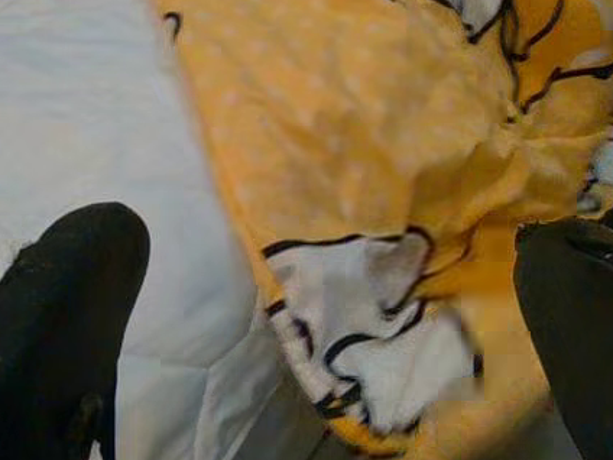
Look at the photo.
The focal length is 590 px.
> What depth does the camera see the point at x=146, y=20 at?
Options: 76.9 centimeters | 45.3 centimeters
45.3 centimeters
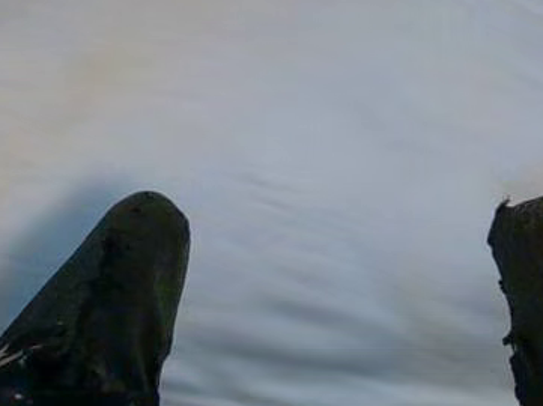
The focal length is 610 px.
> What depth does the camera see the point at x=263, y=262 at?
Options: 22.5 centimeters | 38.1 centimeters
38.1 centimeters
